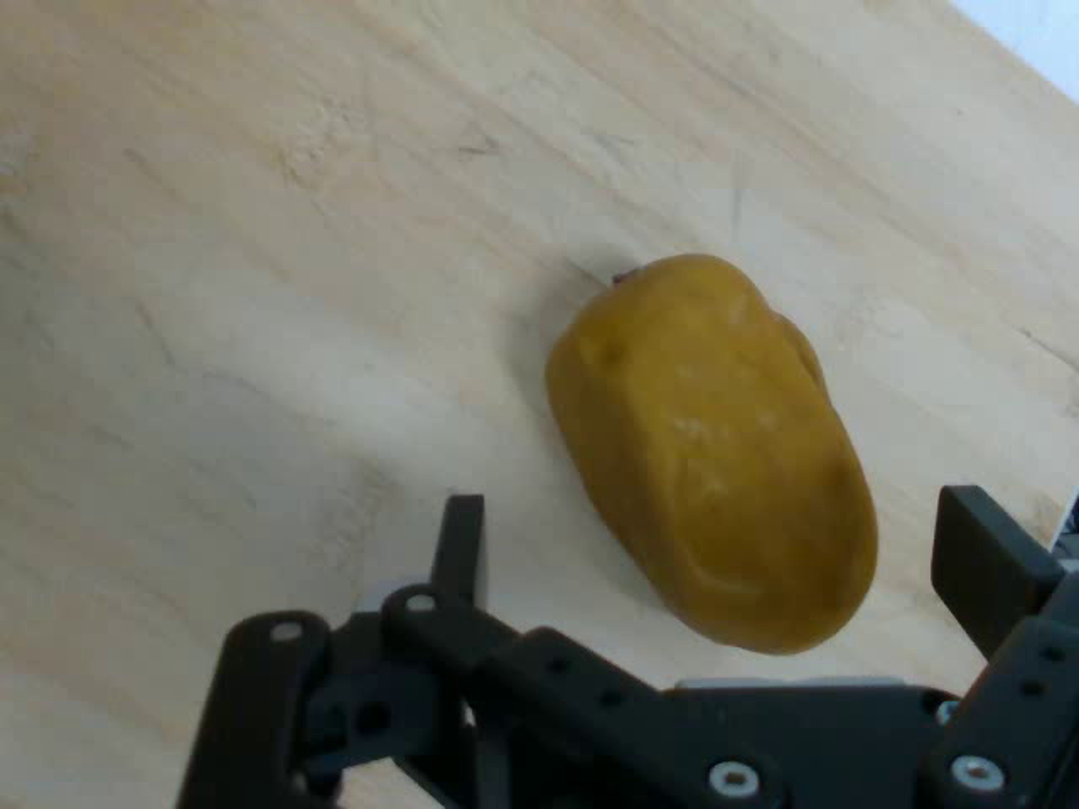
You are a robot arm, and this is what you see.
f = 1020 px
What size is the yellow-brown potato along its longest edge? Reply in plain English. Around 3.6 inches, longest side.
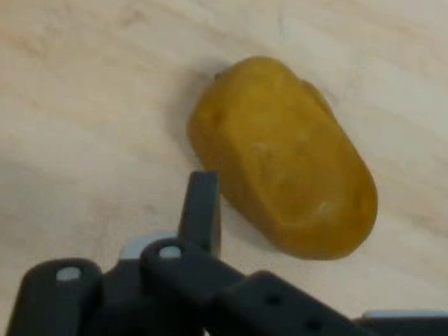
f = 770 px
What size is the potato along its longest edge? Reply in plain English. Around 3.5 inches, longest side.
